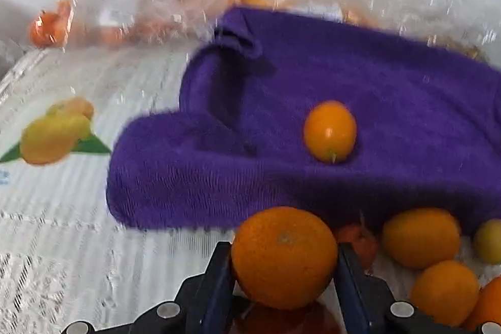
### I'm about to grab the bigger orange at pixel 284,251. How wide is it? Use inches.
roughly 1.4 in

### Tell me how far it is between the smaller orange at pixel 329,130 and the bigger orange at pixel 284,251. Use inches.
roughly 3.4 in

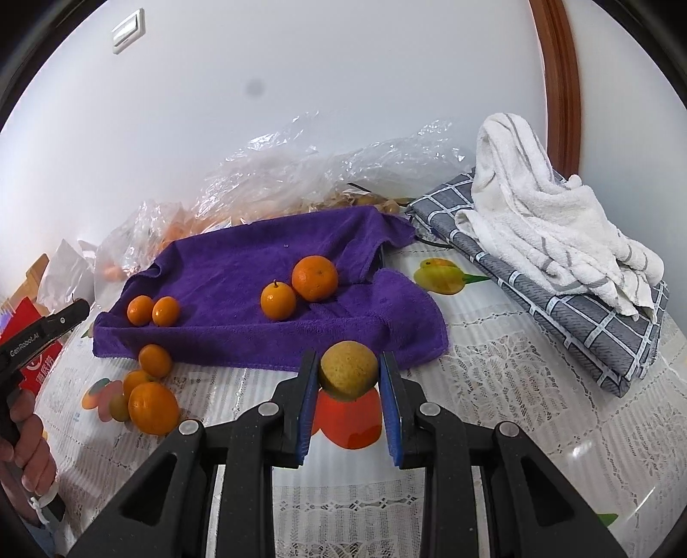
### I'm about to grab the yellowish fruit at pixel 349,368. How wide is it? Use inches.
roughly 1.0 in

### Tell me how far it is between the yellowish fruit at pixel 349,368 and the white towel at pixel 552,231. Use inches.
roughly 8.2 in

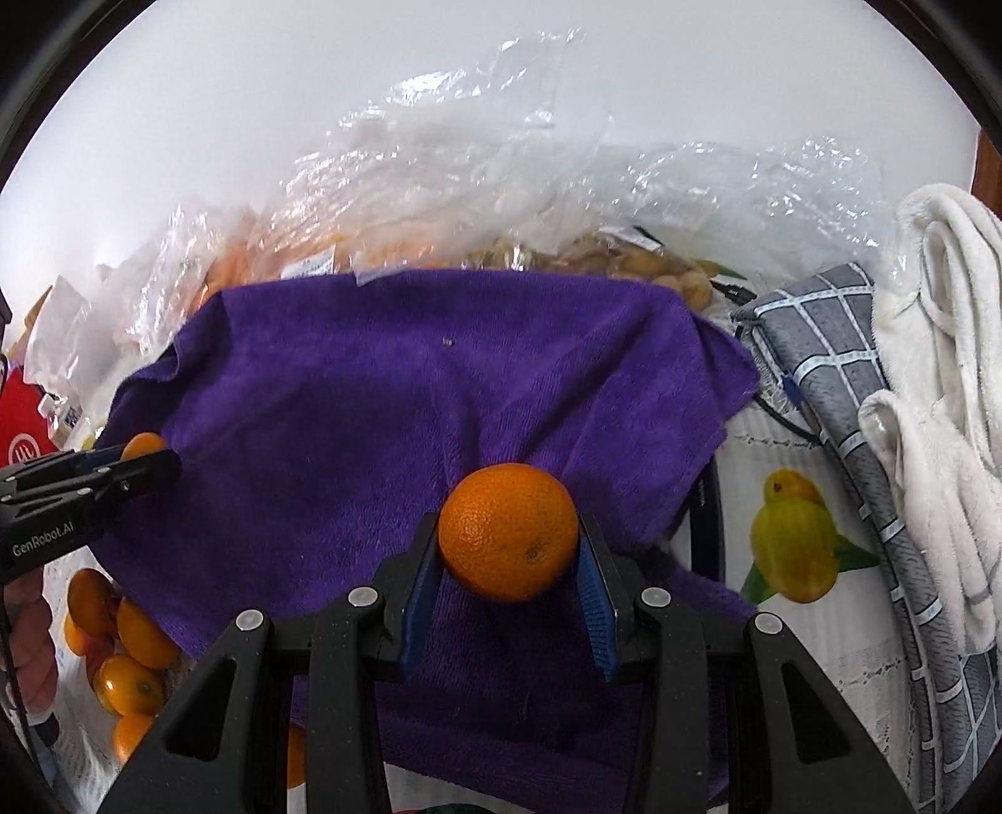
### I'm about to grab the large round orange at pixel 509,521. How wide is it? Use inches.
roughly 1.5 in

### Tell me how far it is between the purple terry towel at pixel 325,411 and the grey checked cloth at pixel 812,334. Use inches.
roughly 10.0 in

